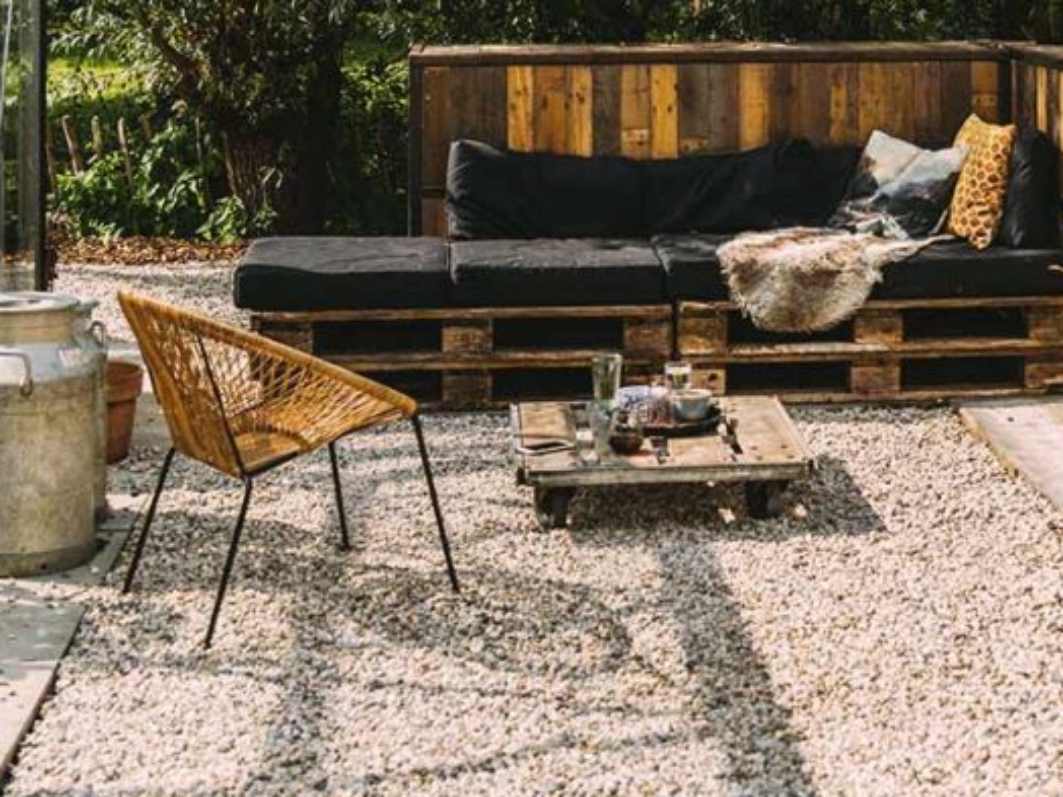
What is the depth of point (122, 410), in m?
7.89
